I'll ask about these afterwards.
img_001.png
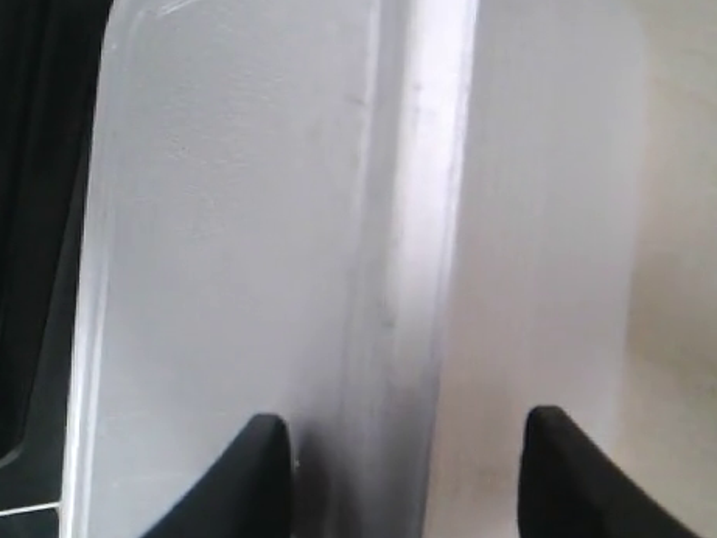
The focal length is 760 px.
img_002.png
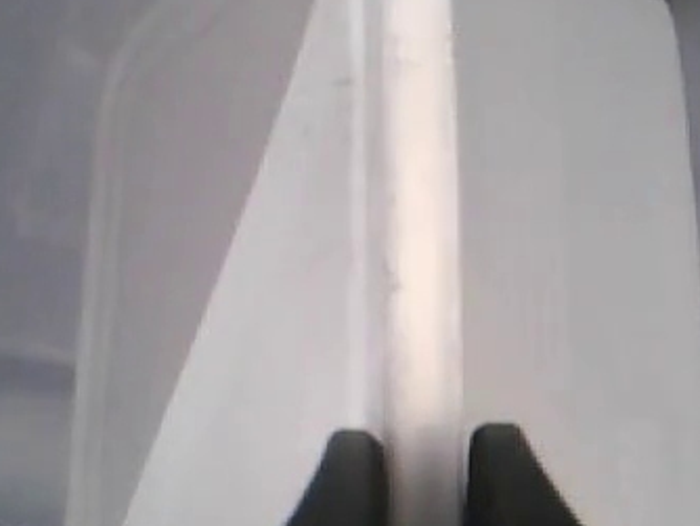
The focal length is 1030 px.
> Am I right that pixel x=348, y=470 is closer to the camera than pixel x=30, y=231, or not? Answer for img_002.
Yep
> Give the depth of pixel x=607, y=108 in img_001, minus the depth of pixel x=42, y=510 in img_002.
-216 mm
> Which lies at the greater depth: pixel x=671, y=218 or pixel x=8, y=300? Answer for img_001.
Pixel x=8, y=300
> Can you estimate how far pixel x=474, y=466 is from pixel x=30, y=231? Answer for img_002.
Roughly 309 mm
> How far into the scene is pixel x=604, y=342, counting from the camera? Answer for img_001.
Roughly 148 mm
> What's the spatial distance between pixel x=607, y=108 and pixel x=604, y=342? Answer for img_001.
Roughly 45 mm
